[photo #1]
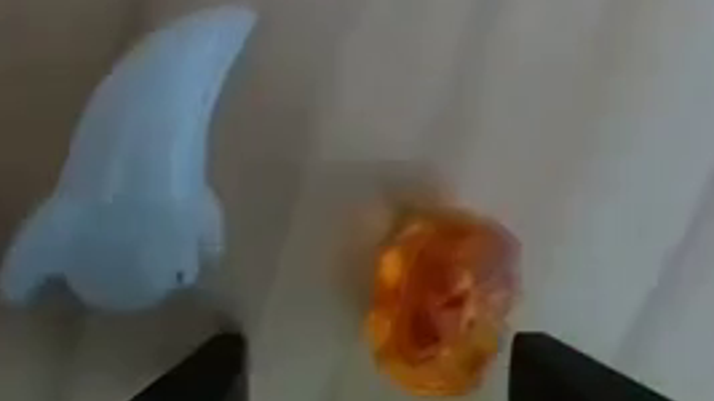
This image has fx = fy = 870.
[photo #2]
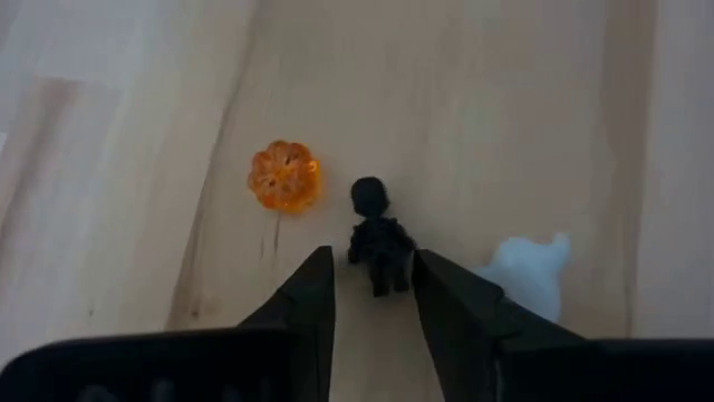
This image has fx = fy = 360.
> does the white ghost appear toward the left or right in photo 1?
Left
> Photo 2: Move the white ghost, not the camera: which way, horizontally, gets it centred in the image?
Left
